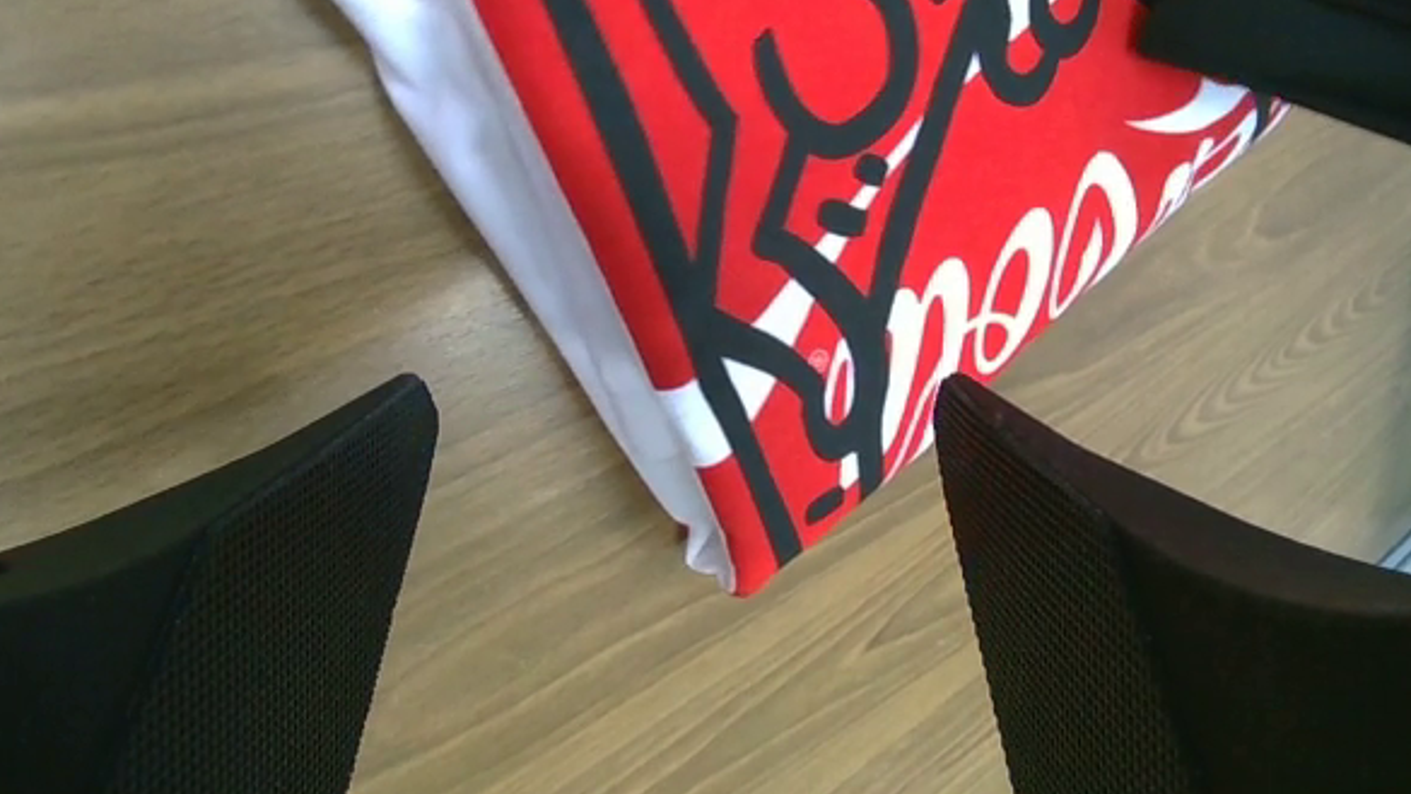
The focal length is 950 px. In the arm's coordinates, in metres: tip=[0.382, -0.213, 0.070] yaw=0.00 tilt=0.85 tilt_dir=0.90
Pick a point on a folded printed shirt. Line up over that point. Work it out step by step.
Folded printed shirt: at (905, 49)
Spot straight below the gripper: (567, 337)
Error right in the image ≈ 0.070 m
Error up in the image ≈ 0.052 m
Image right, in the arm's axes = (cos(yaw), sin(yaw)) = (cos(0.00), sin(0.00)) = (1.000, 0.000)
Image up, in the arm's axes = (-sin(yaw), cos(yaw)) = (0.000, 1.000)
Move = error right × image right + error up × image up = 0.070 × (1.000, 0.000) + 0.052 × (0.000, 1.000) = (0.070, 0.052) m
New position = tip + move = (0.382, -0.213) + (0.070, 0.052) = (0.452, -0.161) m
Length of the move = √(0.070² + 0.052²) = 0.087 m
Lined up before the move (within 0.02 m)? 0.087 ≥ 0.02, so no
